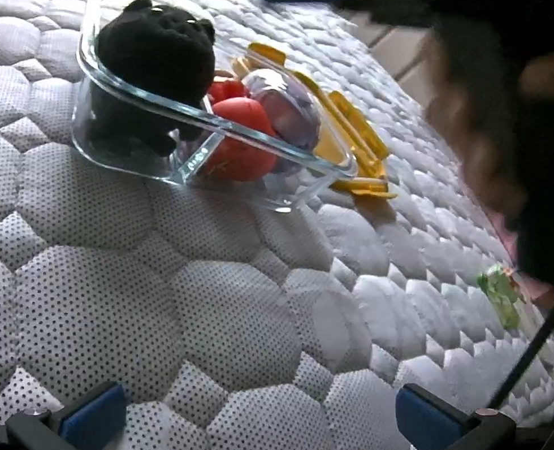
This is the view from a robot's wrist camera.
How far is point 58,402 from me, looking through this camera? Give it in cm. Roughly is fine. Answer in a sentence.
The distance between the lens and point 58,402 is 12 centimetres.
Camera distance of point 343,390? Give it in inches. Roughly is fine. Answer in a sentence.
Looking through the camera, point 343,390 is about 9 inches away.
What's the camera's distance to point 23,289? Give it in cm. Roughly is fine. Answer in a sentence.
The camera sees point 23,289 at a depth of 14 centimetres.
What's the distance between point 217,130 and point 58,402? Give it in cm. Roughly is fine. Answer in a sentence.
Point 58,402 lies at a distance from point 217,130 of about 14 centimetres.
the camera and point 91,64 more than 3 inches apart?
Yes
